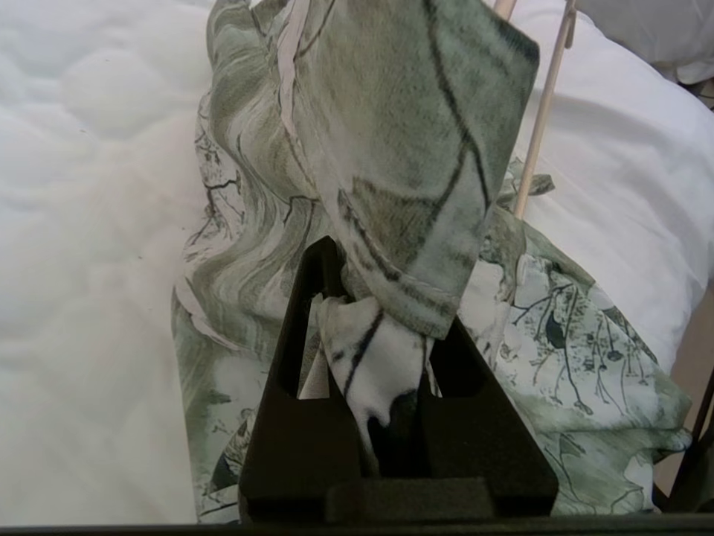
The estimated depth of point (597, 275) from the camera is 14.1 inches.
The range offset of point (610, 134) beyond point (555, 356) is 3.7 inches.
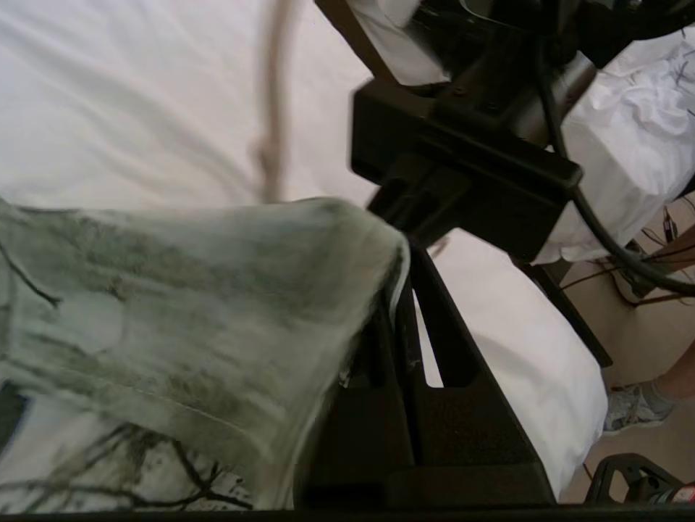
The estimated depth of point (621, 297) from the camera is 66.4 inches.
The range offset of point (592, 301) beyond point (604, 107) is 29.5 inches.
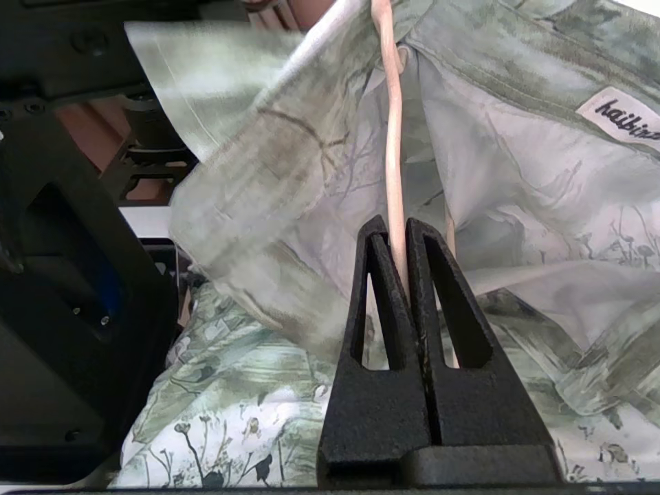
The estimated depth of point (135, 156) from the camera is 24.1 inches.
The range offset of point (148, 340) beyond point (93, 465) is 2.7 inches.
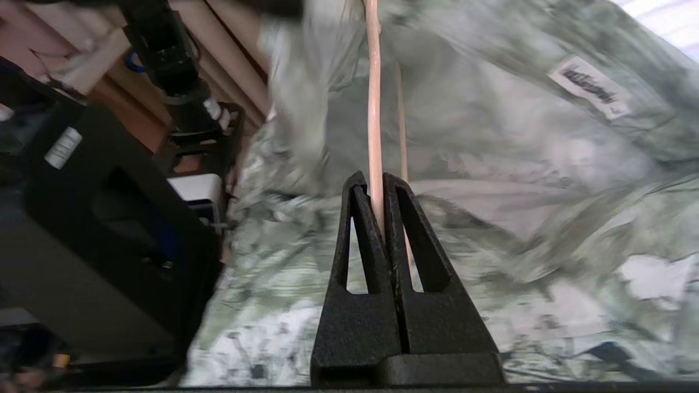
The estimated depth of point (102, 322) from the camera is 13.9 inches.
